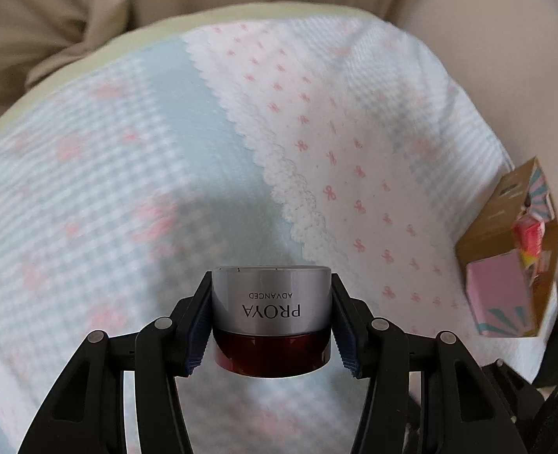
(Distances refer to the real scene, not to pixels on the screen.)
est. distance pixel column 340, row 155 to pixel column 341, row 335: 197 mm
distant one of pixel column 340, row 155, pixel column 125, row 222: pixel column 340, row 155
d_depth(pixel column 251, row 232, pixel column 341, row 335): 113 mm
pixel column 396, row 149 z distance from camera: 261 mm
